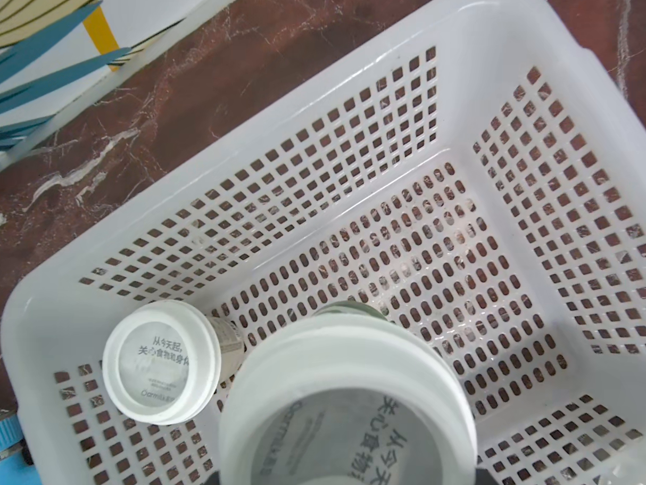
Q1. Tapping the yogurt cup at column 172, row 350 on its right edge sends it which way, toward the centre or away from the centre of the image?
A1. Away from the centre

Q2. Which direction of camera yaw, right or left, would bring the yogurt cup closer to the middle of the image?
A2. Left

